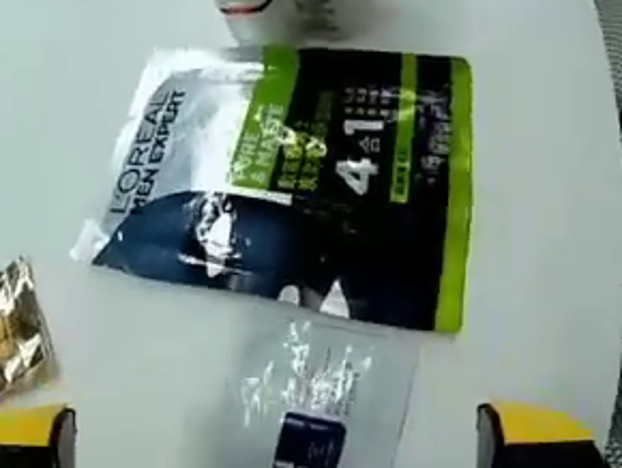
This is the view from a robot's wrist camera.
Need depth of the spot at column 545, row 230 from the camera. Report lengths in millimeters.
The depth is 158 mm.
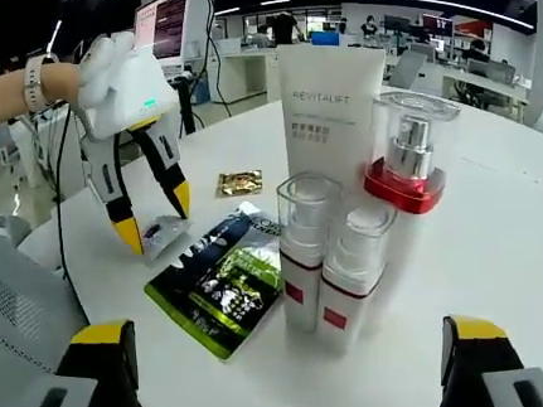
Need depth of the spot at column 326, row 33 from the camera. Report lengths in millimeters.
The depth is 2323 mm.
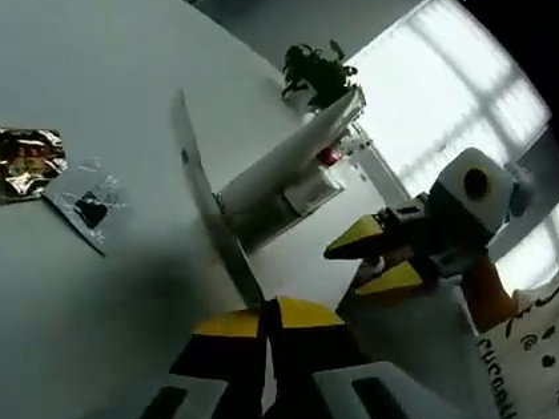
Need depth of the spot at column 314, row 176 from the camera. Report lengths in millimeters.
The depth is 232 mm.
